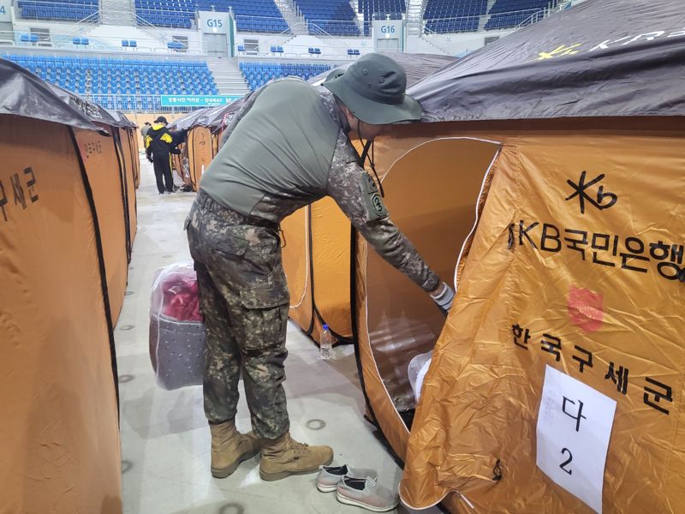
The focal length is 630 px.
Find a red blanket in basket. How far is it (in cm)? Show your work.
Location: (181, 298)
Edges: (174, 274), (187, 320)
Size in pixels = √((187 - 174)² + (320 - 274)²) = 48 px
True size ≈ 18.7 cm
Depth = focal length × true size / size in pixels = 630 × 18.7 / 48 = 245.4 cm
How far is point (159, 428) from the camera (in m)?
2.747
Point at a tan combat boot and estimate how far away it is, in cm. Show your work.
Location: (291, 457)
Edges: (261, 460), (332, 455)
Size in pixels = √((332 - 261)² + (460 - 455)²) = 71 px
True size ≈ 27.9 cm
Depth = focal length × true size / size in pixels = 630 × 27.9 / 71 = 247.6 cm
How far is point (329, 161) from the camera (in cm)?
208.1
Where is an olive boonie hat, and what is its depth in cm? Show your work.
Location: (376, 91)
Edges: (327, 80), (420, 113)
Size in pixels = √((420 - 327)² + (113 - 80)²) = 99 px
True size ≈ 32.3 cm
Depth = focal length × true size / size in pixels = 630 × 32.3 / 99 = 205.5 cm
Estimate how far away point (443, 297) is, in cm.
217.2
